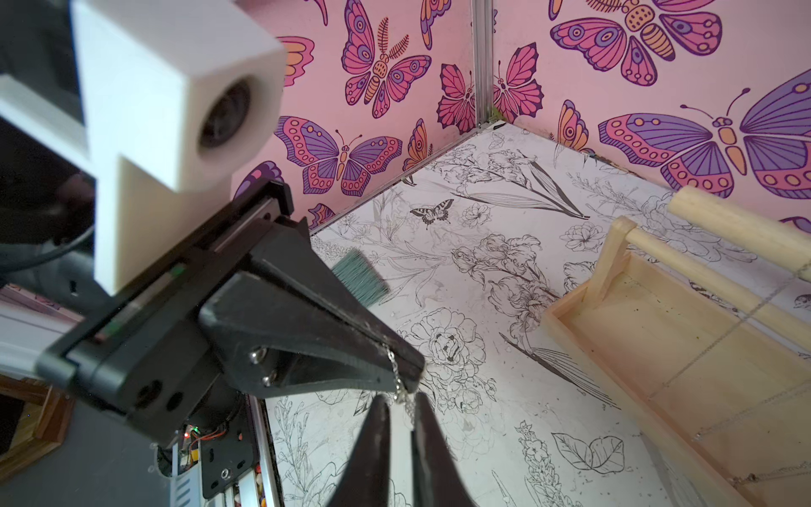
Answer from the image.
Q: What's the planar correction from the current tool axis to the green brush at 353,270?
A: It's 85 mm to the left and 177 mm down in the gripper's frame.
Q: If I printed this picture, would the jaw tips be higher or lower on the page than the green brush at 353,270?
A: In the picture, the jaw tips appear lower than the green brush at 353,270.
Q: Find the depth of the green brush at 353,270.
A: The green brush at 353,270 sits about 519 mm away.
